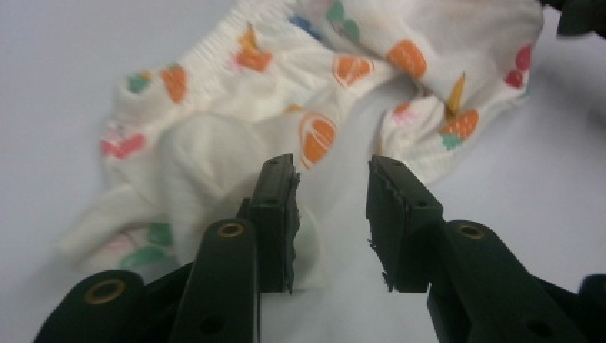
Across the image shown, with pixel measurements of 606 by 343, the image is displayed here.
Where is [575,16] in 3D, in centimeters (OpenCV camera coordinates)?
(15.6, -8.9, 17.7)

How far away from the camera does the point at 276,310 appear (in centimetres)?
14.0

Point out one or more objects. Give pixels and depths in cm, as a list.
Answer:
- fabric (213, 153): 12.3 cm

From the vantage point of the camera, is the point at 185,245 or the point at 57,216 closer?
the point at 185,245

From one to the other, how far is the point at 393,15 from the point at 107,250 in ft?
0.679

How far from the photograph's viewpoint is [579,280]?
0.589ft

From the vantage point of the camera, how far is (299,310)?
0.142 m

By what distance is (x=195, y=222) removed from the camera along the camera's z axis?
0.117 meters

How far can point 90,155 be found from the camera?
157 mm

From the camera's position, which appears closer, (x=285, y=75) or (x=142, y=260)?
(x=142, y=260)

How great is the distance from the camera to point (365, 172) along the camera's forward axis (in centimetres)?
18.5

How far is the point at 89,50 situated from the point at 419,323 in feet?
0.791

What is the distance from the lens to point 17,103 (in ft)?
0.532

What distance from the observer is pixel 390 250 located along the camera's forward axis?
8.4 cm

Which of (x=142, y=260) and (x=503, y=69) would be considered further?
(x=503, y=69)

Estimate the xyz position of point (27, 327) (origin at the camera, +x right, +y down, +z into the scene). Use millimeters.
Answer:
(-106, 60, 119)

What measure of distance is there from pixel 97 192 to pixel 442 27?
0.224 metres

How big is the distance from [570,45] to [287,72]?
301 millimetres
